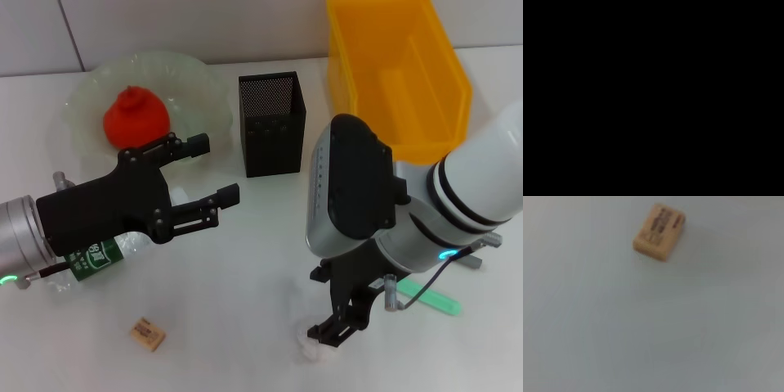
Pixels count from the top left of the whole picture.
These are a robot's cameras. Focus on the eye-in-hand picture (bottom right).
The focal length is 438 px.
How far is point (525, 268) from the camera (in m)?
0.272
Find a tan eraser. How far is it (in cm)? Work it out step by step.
Location: (659, 232)
Endpoints: (647, 254), (673, 208)
Size in pixels = sqrt((673 - 647)^2 + (254 - 208)^2) = 53 px
Real size ≈ 3.5 cm
Depth = focal length * real size / size in pixels = 438 * 3.5 / 53 = 28.9 cm
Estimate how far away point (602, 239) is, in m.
0.280
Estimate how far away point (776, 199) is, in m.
0.291
